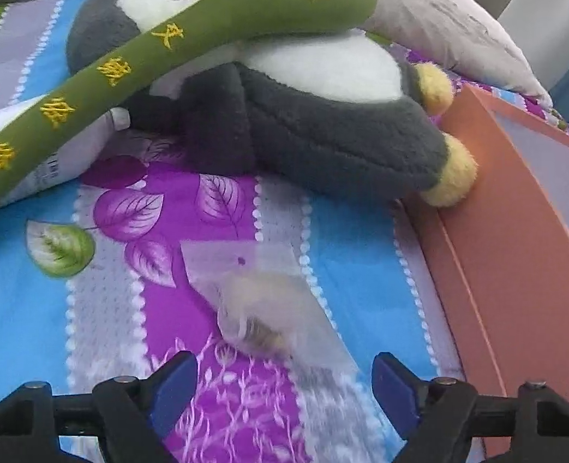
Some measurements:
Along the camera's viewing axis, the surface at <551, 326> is 20.2 cm out.
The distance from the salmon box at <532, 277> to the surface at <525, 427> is 18.7 cm.
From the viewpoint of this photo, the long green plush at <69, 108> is 18.4 cm away.
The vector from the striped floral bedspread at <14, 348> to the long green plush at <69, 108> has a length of 12.7 cm.
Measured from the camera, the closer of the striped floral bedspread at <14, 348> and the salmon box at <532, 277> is the striped floral bedspread.
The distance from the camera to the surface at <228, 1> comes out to 22.7 cm.
